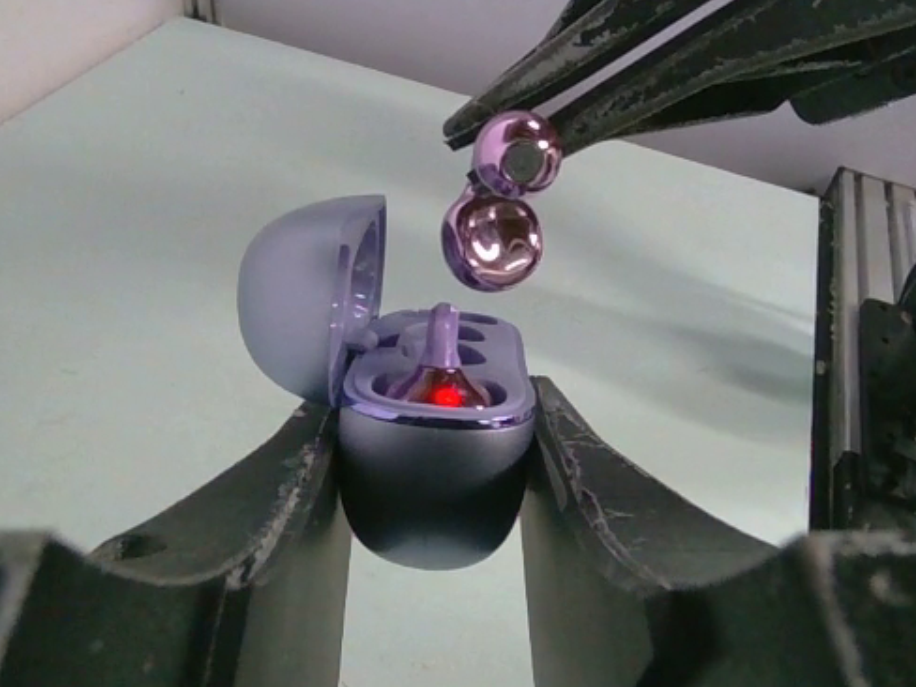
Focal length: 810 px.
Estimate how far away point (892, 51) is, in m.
0.15
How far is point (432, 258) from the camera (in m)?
0.64
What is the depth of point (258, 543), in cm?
7.6
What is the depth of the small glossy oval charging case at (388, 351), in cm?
11.5
